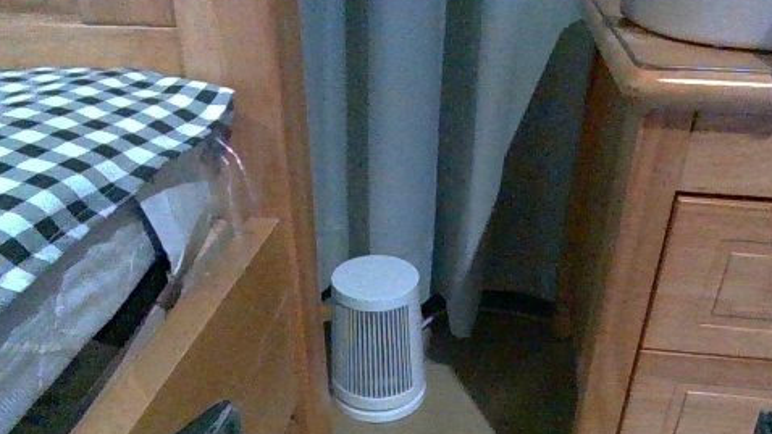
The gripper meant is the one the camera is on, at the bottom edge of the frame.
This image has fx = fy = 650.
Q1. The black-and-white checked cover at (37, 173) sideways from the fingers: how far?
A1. 17.3 cm left

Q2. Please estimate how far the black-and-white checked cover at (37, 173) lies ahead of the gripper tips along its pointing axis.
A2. 17.5 cm

